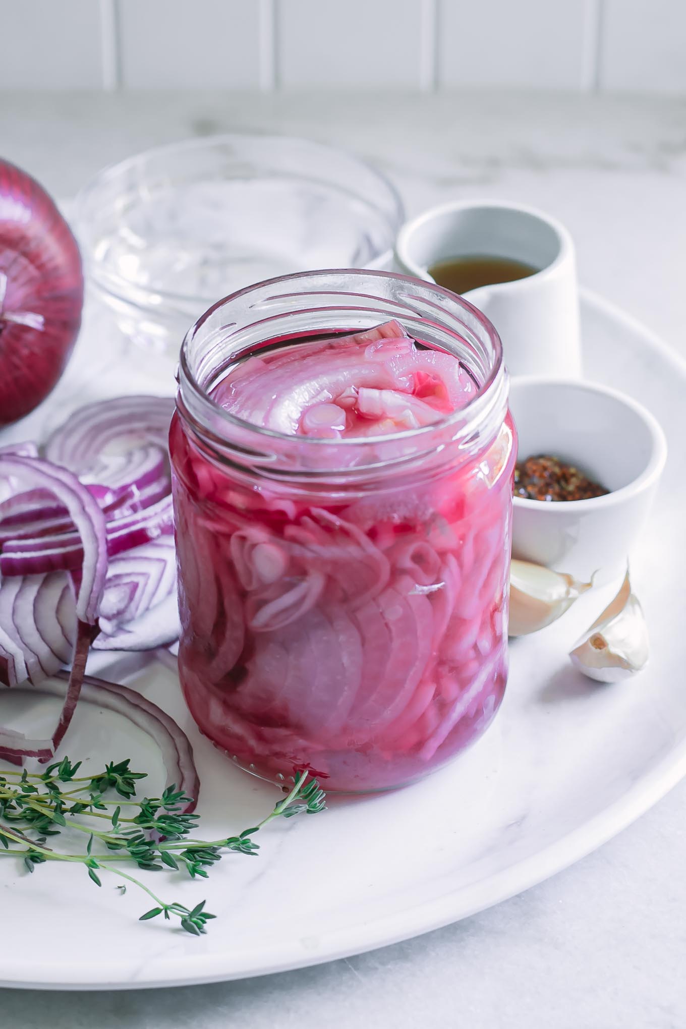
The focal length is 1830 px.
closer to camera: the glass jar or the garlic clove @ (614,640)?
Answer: glass jar
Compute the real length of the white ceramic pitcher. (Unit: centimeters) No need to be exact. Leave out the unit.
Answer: 7
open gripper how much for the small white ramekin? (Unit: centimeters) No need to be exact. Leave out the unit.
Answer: 6
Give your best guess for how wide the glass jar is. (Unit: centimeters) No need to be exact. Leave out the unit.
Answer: 8
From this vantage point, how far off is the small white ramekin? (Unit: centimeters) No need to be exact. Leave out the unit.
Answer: 53
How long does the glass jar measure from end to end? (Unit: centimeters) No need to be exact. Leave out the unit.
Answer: 12
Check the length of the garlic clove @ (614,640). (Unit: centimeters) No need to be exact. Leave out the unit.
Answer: 3
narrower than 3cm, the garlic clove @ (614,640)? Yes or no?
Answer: Yes
